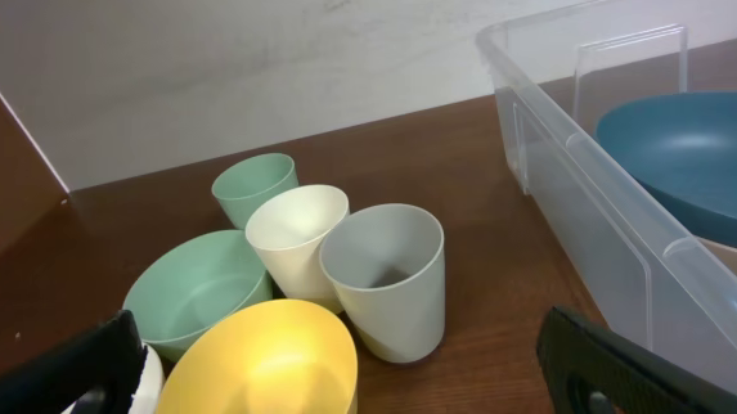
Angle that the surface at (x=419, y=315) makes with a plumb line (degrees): 11 deg
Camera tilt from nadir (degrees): 56 deg
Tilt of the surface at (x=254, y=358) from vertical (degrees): 19 deg
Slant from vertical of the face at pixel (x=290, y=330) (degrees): 9 deg
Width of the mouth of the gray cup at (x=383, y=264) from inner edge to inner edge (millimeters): 70 mm
